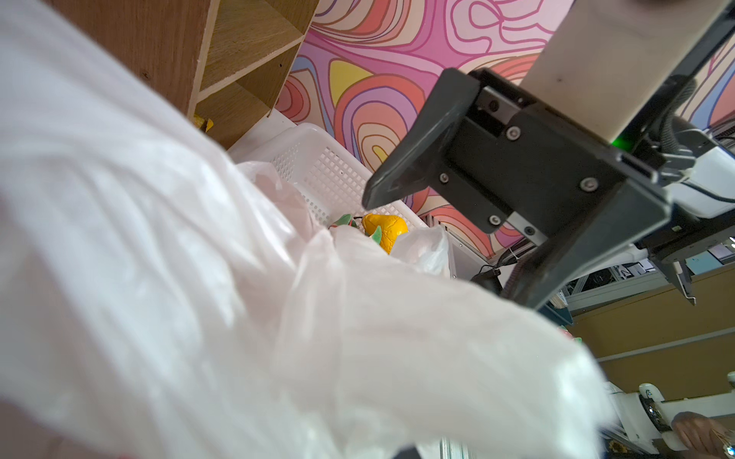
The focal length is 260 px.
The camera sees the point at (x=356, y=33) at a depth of 52.6 cm.
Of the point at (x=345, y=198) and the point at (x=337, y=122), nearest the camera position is the point at (x=345, y=198).
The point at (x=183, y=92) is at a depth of 21.5 cm.
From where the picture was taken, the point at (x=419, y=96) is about 58.1 cm away.
